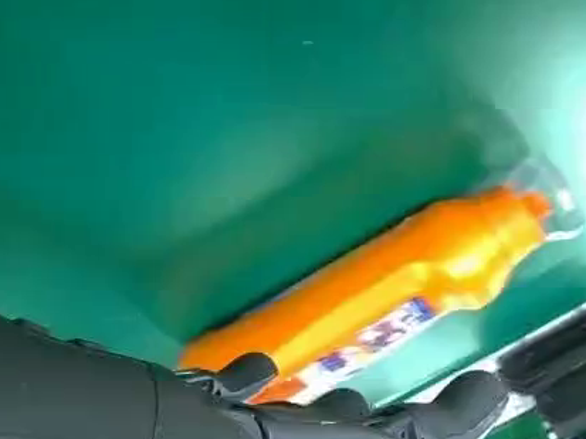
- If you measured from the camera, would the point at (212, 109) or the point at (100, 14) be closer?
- Going with the point at (100, 14).
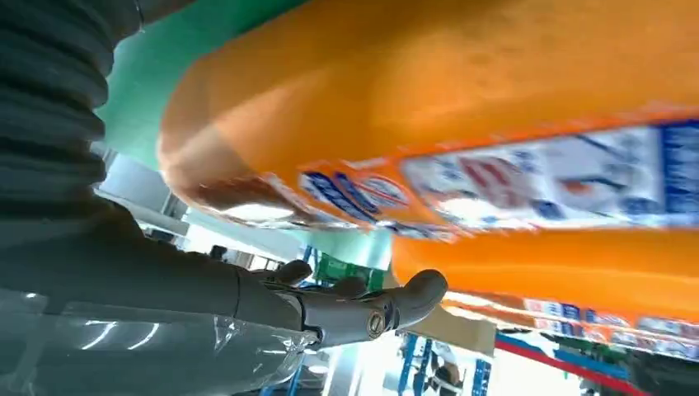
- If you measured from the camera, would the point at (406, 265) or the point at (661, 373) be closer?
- Going with the point at (406, 265).
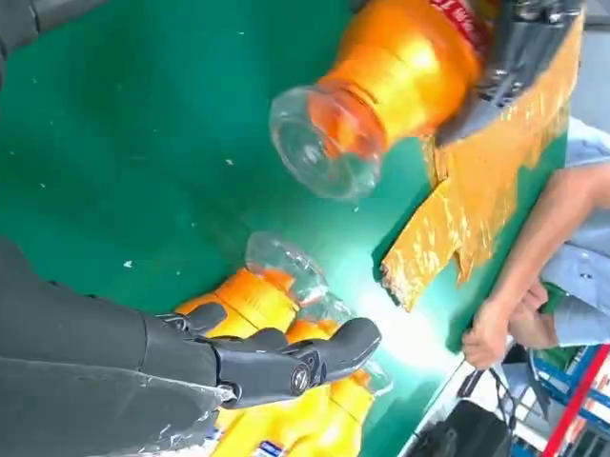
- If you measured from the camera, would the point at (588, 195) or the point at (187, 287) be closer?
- Going with the point at (187, 287).
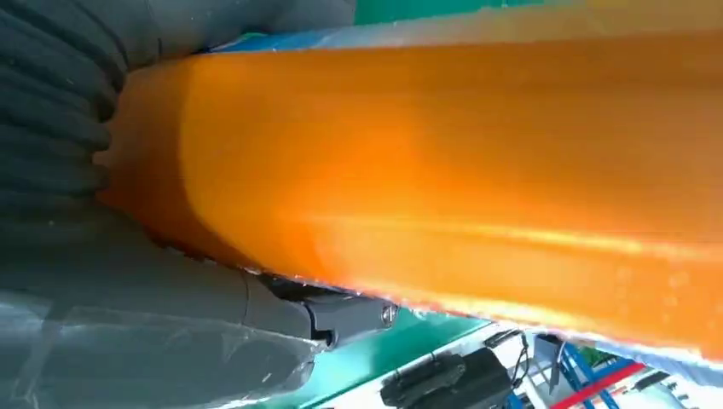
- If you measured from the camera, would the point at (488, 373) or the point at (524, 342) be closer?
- Going with the point at (488, 373).
